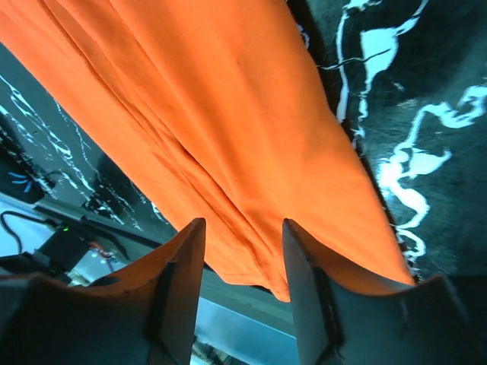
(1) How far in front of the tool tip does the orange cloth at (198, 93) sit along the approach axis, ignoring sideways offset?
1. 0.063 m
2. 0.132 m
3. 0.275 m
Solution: 1.
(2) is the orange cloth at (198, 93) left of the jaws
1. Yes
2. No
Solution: 1.
